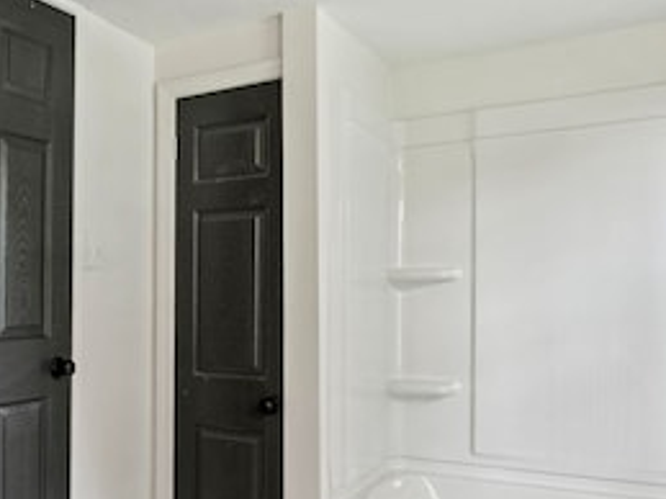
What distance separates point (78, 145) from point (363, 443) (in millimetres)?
1644

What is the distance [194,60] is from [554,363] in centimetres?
192

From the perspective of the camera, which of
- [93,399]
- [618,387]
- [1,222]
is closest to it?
[1,222]

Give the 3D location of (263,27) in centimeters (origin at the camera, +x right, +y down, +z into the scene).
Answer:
(-28, -84, 287)

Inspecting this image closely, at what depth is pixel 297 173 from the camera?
9.07 ft

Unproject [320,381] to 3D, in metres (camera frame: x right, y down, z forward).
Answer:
(-0.06, 0.47, 2.69)

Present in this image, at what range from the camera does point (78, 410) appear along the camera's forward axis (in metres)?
2.47

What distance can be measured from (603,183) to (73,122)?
2102mm

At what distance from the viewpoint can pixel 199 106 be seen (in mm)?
2961

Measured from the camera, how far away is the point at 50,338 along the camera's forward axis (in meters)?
2.35

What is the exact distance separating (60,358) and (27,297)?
0.87ft

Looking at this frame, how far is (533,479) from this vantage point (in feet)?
10.8

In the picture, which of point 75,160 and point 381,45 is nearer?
point 75,160

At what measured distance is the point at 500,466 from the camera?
3.35 m

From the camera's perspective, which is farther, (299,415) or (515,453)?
(515,453)

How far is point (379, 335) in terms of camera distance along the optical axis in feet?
10.9

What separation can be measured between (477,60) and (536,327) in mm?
1168

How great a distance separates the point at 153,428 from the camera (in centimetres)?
290

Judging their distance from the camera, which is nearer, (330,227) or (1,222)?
(1,222)

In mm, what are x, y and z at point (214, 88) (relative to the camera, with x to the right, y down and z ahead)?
(-479, -634, 2945)

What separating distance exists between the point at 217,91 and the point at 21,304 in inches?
47.0

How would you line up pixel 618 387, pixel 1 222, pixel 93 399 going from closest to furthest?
pixel 1 222, pixel 93 399, pixel 618 387

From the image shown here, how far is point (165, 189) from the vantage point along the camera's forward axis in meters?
2.96
